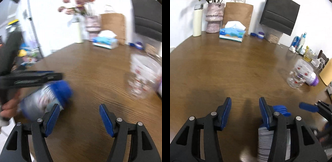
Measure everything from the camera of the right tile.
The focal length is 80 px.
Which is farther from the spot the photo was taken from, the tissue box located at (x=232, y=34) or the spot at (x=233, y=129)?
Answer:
The tissue box located at (x=232, y=34) is the more distant one.
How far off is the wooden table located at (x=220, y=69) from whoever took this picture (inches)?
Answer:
It's 7.8 inches away.
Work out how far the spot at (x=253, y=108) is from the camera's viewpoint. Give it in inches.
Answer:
Estimated at 6.0 inches.
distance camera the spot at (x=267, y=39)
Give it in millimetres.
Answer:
About 566 millimetres.
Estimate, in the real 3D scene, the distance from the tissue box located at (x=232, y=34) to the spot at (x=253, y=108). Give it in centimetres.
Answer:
My estimate is 36.8 centimetres.
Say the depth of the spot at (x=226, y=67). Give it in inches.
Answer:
8.4 inches, roughly.
